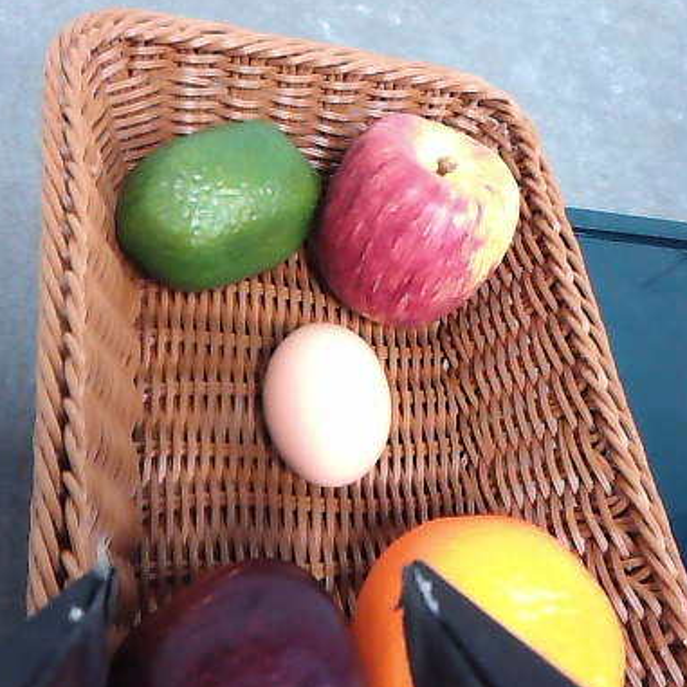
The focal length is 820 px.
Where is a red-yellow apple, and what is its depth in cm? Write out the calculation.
Location: (421, 204)
Edge pixels: (368, 316), (460, 132)
Size in the image = sqrt((460 - 368)^2 + (316 - 132)^2) = 206 px
Physical size: about 7.6 cm
Distance = focal length * physical size / size in the image = 820 * 7.6 / 206 = 30.3 cm
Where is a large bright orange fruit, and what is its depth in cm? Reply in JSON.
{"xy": [534, 586], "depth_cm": 23.1}
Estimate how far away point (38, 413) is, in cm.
22.4
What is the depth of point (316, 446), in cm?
26.9
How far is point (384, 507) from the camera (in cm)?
29.9
